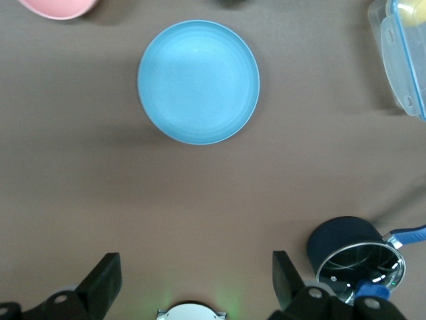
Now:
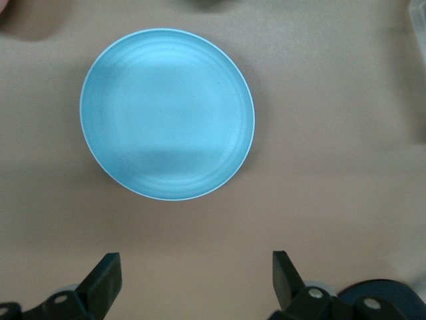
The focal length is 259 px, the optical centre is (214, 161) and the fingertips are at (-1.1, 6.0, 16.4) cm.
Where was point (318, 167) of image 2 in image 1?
[303, 124]
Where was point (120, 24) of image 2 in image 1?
[169, 16]
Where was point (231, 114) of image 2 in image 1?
[243, 82]
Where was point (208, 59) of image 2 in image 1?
[229, 43]
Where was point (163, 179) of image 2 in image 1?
[192, 129]
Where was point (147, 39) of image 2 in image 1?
[188, 26]
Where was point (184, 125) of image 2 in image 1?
[209, 90]
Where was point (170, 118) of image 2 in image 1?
[200, 85]
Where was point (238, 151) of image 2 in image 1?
[247, 110]
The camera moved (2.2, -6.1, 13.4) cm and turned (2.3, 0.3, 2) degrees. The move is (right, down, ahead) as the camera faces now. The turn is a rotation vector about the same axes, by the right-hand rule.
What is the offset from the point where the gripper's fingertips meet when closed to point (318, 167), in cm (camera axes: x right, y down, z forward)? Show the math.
In image 1: (303, 124)
Lens distortion: small
Corrected for the turn = (303, 124) rotated by (-2.3, -0.3, -2) degrees = (300, 132)
Shift in y = 132 − 167 = -35 px
Pixels from centre = 132 − 161 = -29 px
Depth = (focal length × move down − pixels from centre × move ahead) / shift = (259 × (-6.1) − (-29) × 13.4) / (-35) = (-1579.9 − (-388.6)) / (-35) = -1191.3 / (-35) = 34.0 cm
Right of the camera ≈ 13.8 cm
Down from the camera ≈ 0.9 cm
Offset = (right, down, depth) − fingertips = (13.8, 0.9, 34.0) − (-1.1, 6.0, 16.4) = (14.9, -5.1, 17.6) cm
Would the fingertips close on that exact spot? no
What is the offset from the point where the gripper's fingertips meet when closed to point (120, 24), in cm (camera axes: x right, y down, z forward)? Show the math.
In image 1: (169, 16)
Lens distortion: small
Corrected for the turn = (169, 16) rotated by (-2.3, -0.3, -2) degrees = (164, 31)
Shift in x = 164 − 120 = 44 px
Pixels from centre = 164 − 214 = -50 px
Depth = (focal length × move right − pixels from centre × move ahead) / shift = (259 × 2.2 − (-50) × 13.4) / 44 = (569.8 − (-670)) / 44 = 1239.8 / 44 = 28.2 cm
Right of the camera ≈ -10.4 cm
Down from the camera ≈ -15.1 cm
Offset = (right, down, depth) − fingertips = (-10.4, -15.1, 28.2) − (-1.1, 6.0, 16.4) = (-9.3, -21.1, 11.8) cm
Would the fingertips close on that exact spot? no
